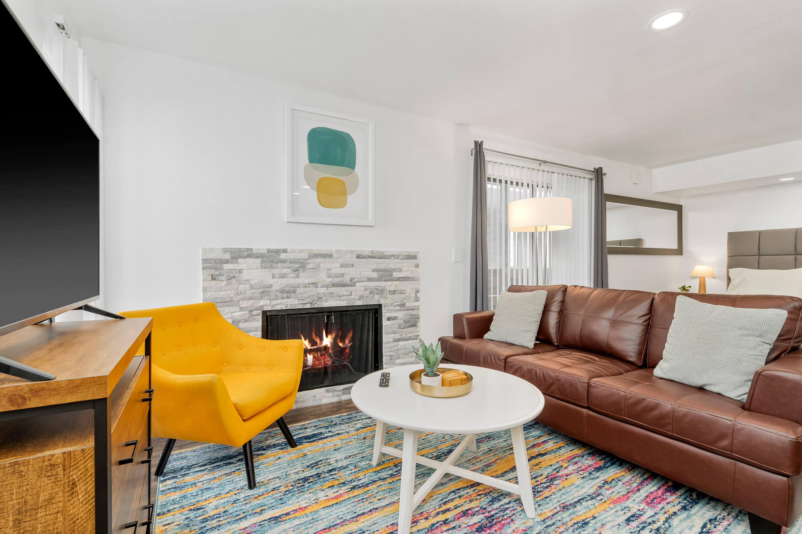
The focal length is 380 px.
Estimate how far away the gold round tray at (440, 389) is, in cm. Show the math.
Opposite edges: (409, 379), (472, 386)
True span ~ 29.8 cm
Span in the image = sqrt((472 - 409)**2 + (386 - 379)**2) = 63 px
Depth = focal length * true span / span in the image = 380 * 29.8 / 63 = 179.7 cm
